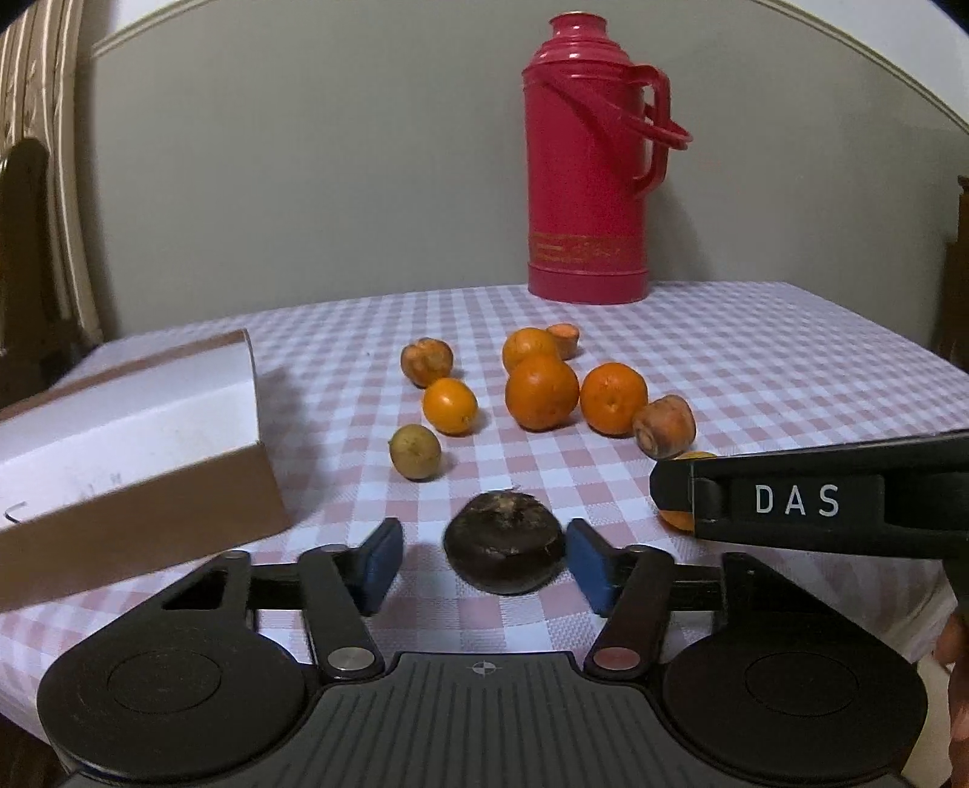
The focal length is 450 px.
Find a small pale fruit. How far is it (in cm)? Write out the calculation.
Position in the image: (415, 447)
Opposite edges: (415, 424), (415, 480)
Span in the image = 480 - 424 = 56 px
Actual span: about 2.7 cm
Distance from the camera = focal length * actual span / span in the image = 450 * 2.7 / 56 = 21.7 cm
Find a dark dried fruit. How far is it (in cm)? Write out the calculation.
Position in the image: (502, 543)
Opposite edges: (463, 508), (548, 581)
Span in the image = sqrt((548 - 463)^2 + (581 - 508)^2) = 112 px
Actual span: about 4.0 cm
Distance from the camera = focal length * actual span / span in the image = 450 * 4.0 / 112 = 16.1 cm
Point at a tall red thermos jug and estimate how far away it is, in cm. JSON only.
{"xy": [590, 124], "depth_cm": 39.4}
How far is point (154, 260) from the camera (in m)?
0.538
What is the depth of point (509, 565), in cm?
14.5
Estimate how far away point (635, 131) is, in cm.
36.0
